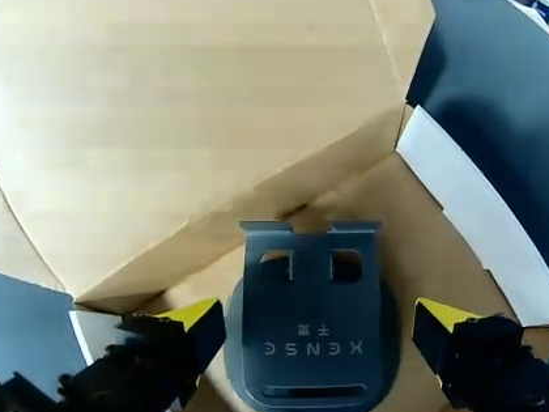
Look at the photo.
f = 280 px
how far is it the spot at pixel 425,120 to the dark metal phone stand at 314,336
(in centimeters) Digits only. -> 11.0
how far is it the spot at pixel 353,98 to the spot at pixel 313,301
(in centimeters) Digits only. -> 8.7
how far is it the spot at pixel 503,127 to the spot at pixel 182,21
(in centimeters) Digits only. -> 21.6
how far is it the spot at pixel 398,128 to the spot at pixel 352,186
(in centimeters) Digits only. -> 4.0
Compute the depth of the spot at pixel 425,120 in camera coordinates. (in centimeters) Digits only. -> 11.4
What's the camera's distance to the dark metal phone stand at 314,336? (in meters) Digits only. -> 0.096
